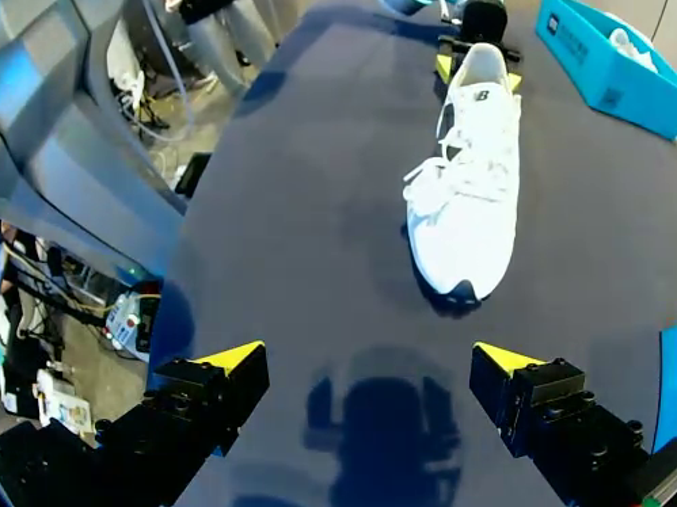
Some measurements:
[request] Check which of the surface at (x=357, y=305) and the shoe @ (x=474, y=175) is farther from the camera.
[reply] The surface at (x=357, y=305).
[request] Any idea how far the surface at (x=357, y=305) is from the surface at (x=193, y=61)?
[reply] Approx. 260.0 cm.
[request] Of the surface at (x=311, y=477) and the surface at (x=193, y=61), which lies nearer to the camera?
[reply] The surface at (x=311, y=477).
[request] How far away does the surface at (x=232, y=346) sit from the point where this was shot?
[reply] Approx. 27.5 cm.
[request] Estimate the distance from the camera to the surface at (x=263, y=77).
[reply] Approx. 46.5 cm.
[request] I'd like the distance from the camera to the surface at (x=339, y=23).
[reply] Approx. 53.1 cm.
